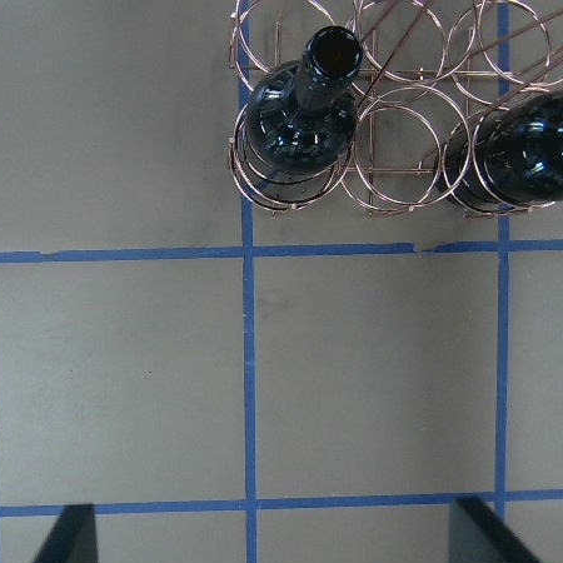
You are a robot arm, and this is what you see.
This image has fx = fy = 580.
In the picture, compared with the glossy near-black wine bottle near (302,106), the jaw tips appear lower.
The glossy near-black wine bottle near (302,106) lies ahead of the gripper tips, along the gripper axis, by 18.4 cm.
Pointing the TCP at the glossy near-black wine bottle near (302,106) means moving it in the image up.
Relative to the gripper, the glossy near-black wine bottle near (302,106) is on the right.
